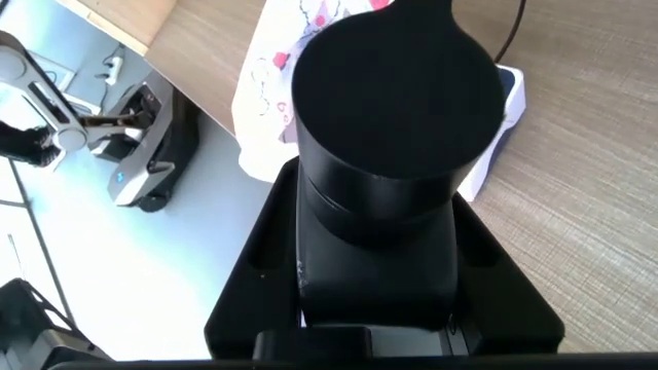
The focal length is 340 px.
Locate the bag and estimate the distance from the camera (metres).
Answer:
(271, 93), 0.440 metres

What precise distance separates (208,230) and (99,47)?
6.567 ft

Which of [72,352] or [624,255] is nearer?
[624,255]

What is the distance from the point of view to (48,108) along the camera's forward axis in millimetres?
1308

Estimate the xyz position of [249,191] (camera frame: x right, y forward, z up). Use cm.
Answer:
(-33.3, 142.1, -3.5)

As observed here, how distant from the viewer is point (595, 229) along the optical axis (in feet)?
0.925

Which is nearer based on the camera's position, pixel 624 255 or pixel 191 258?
pixel 624 255

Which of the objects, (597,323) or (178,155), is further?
(178,155)

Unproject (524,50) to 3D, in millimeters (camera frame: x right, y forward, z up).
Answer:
(203, 346, 137)

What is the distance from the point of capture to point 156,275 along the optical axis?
1617 mm

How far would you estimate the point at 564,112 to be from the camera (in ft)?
1.032

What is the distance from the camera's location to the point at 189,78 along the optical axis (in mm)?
630

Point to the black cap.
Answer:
(397, 104)

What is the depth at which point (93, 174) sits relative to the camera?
7.053ft

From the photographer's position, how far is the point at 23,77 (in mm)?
1200

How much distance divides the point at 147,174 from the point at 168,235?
1.067ft

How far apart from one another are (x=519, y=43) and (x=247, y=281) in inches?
15.26

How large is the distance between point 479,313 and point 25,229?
10.627 ft

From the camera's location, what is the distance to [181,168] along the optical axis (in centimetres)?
164.4
